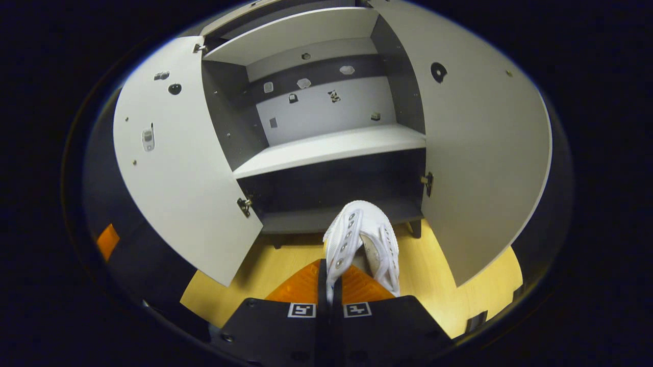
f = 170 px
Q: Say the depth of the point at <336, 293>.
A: 8.3 cm
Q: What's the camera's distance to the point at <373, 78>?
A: 43.1 cm
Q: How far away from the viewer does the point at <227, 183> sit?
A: 34.9 cm
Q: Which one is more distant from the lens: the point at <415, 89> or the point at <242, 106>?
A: the point at <242, 106>
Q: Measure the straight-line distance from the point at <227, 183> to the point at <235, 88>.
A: 37.3 cm
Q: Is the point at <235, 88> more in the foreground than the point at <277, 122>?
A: yep
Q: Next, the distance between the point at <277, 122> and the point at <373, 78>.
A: 40.0 cm
